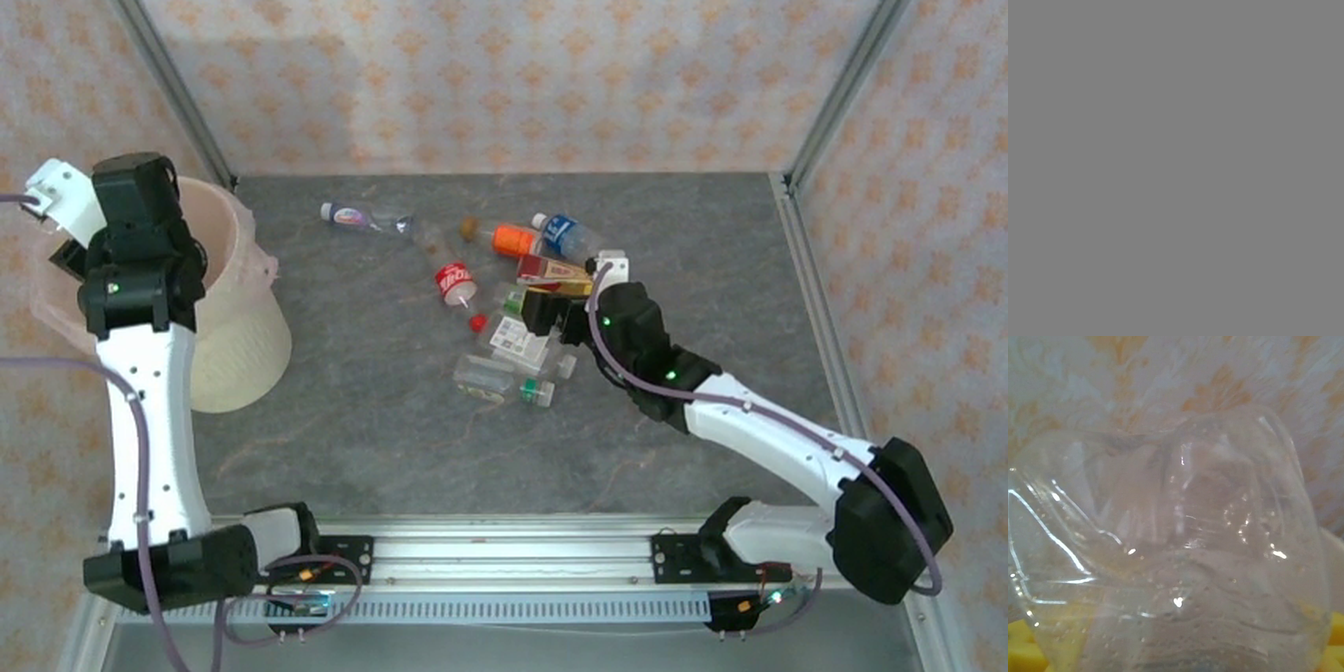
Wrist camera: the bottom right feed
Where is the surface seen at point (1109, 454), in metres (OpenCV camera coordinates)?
(-0.044, -0.033, 0.187)

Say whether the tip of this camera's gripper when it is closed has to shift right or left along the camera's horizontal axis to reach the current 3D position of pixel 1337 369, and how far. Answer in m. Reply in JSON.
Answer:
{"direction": "right", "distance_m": 0.137}

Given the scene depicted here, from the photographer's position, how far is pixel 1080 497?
19.7 cm

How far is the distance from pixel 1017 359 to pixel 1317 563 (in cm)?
29.7

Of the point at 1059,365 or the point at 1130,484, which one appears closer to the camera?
the point at 1059,365

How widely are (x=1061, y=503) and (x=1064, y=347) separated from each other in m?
0.097

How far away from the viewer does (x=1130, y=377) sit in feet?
0.552

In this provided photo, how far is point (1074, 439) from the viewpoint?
0.178 meters

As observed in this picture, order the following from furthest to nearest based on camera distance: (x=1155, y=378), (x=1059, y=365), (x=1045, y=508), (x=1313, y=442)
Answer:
1. (x=1313, y=442)
2. (x=1045, y=508)
3. (x=1155, y=378)
4. (x=1059, y=365)

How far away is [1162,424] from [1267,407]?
96 millimetres

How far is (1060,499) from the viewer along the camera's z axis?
0.194m

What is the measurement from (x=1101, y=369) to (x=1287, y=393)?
155 millimetres

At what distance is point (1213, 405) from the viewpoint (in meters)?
0.207

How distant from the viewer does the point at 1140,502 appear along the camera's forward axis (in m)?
0.211

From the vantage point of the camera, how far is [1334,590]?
0.878 feet

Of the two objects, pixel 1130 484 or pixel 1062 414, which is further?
pixel 1130 484

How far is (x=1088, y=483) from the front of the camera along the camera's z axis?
0.193 meters

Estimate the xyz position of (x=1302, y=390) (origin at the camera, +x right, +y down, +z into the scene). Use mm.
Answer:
(111, -100, 234)

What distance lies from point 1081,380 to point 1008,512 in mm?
106

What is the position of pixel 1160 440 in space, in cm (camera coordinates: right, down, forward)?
(-1.1, -4.5, 19.8)

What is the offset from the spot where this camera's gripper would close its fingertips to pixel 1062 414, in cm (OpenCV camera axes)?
(-7.4, -8.8, 7.4)

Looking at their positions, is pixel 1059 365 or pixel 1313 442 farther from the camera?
pixel 1313 442

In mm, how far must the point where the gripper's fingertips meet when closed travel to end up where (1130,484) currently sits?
127

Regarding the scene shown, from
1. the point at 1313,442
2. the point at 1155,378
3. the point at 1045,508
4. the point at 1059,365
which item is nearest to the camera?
the point at 1059,365

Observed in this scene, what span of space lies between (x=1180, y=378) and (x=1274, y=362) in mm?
79

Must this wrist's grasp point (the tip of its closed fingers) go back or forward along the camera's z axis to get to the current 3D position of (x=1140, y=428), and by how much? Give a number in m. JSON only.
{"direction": "forward", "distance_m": 0.101}

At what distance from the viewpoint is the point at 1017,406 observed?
0.154m
